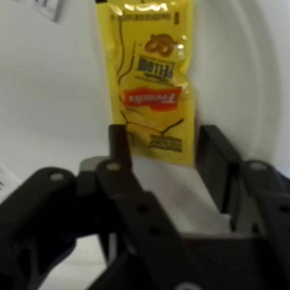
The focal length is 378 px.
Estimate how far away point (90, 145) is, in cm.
18.6
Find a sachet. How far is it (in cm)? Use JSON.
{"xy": [154, 58], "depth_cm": 15.2}
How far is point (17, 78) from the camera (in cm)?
18.0
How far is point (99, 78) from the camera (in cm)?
16.8
